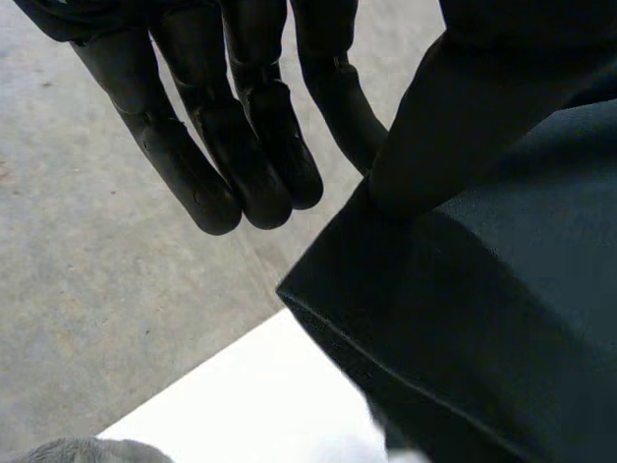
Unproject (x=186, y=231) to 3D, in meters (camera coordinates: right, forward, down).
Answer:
(-0.203, 0.640, 0.000)

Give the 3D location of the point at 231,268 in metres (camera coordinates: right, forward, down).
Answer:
(-0.135, 0.676, 0.066)

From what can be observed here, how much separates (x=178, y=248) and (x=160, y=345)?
0.545 ft

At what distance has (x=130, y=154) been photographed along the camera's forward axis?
1.960ft

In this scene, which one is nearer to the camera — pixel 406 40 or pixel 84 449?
pixel 84 449

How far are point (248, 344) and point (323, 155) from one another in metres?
0.365

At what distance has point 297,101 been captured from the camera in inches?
27.27

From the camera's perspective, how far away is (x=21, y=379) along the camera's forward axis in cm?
56.9

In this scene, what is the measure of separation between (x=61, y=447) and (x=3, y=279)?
1.118ft

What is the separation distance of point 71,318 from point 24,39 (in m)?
0.404

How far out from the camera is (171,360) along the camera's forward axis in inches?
25.65

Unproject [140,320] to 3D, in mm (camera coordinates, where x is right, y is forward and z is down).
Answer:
(-274, 628, 146)

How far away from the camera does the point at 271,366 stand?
23.12 inches

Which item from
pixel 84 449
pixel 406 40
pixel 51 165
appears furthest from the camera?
pixel 406 40

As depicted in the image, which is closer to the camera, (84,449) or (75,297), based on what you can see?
(84,449)

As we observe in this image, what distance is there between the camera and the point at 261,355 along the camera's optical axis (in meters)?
0.622

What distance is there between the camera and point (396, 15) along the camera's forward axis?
746 mm

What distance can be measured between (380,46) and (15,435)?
89.6 centimetres

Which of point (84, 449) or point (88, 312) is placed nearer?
point (84, 449)

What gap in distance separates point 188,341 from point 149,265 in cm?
14.6

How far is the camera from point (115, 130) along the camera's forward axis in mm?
586

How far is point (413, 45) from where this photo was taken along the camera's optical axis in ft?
2.512

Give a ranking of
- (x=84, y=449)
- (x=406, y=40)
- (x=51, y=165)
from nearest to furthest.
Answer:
(x=84, y=449) < (x=51, y=165) < (x=406, y=40)
